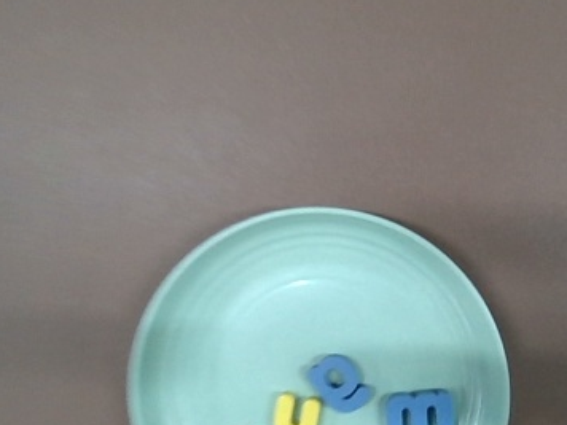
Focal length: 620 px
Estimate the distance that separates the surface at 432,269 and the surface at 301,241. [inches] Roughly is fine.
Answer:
3 inches
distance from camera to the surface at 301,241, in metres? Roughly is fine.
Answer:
0.33 metres
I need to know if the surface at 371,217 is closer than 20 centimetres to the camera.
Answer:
No
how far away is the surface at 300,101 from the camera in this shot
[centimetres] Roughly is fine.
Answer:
34 centimetres
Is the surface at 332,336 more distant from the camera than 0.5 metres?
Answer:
No
